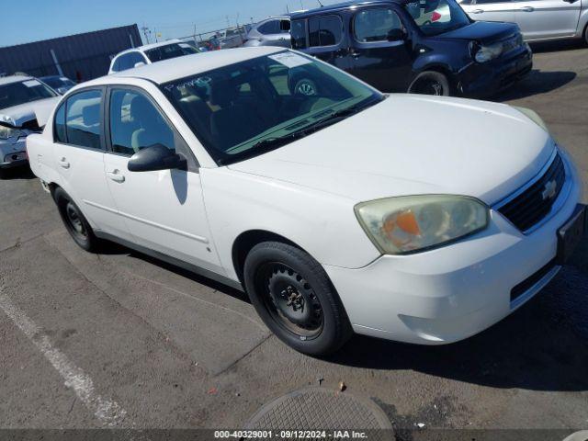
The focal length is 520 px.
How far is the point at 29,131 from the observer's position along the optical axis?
29.2ft

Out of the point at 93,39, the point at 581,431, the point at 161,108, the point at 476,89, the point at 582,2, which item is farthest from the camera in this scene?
the point at 93,39

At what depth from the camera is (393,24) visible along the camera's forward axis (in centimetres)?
784

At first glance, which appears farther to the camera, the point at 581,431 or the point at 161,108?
the point at 161,108

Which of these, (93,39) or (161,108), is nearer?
(161,108)

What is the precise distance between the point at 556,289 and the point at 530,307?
252 mm

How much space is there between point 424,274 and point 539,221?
72 centimetres

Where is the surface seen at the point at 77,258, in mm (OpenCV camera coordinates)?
(-2134, 376, 5105)

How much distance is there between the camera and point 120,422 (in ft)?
9.30

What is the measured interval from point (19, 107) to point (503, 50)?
27.0 feet

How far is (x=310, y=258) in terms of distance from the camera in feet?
8.55

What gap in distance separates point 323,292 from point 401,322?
411mm

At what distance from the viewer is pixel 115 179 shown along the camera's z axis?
3762 mm

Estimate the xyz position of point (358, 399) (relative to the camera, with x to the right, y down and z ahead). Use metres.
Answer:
(0.34, 0.92, 2.68)

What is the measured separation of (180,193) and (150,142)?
0.54 metres

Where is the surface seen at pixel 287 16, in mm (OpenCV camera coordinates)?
(-170, -5024, 12781)

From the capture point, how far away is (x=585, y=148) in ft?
17.4

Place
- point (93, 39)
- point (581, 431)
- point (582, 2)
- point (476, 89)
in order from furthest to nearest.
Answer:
1. point (93, 39)
2. point (582, 2)
3. point (476, 89)
4. point (581, 431)

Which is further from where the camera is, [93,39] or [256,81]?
[93,39]

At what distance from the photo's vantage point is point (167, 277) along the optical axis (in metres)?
4.34

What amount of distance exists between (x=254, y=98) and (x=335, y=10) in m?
5.53

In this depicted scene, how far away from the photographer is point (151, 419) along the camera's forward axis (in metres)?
2.81

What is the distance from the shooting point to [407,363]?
2.89 m
